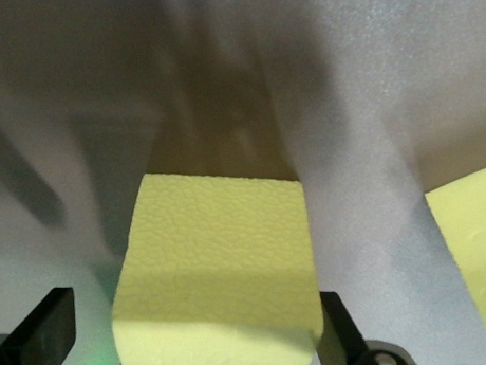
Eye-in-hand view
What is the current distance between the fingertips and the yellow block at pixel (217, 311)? 2 inches
